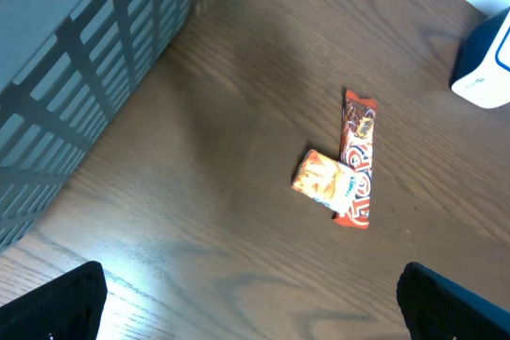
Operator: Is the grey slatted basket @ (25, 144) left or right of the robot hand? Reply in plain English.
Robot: left
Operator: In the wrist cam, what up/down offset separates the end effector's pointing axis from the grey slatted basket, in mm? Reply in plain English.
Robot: Roughly 8 millimeters up.
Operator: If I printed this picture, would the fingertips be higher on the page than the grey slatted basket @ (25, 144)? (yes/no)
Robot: No.
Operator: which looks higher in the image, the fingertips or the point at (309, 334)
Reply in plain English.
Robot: The fingertips are higher in the image.
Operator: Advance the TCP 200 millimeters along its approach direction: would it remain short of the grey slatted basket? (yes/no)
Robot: no
